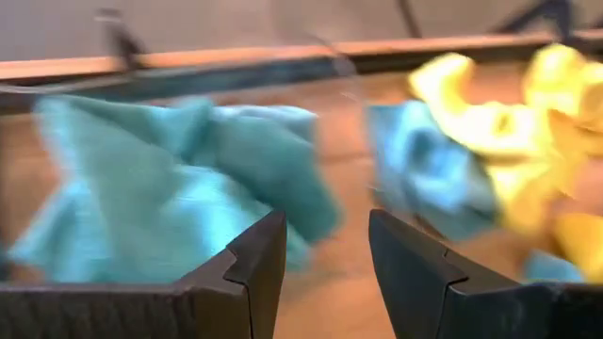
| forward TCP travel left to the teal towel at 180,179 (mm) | 84 |
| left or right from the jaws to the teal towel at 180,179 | left |
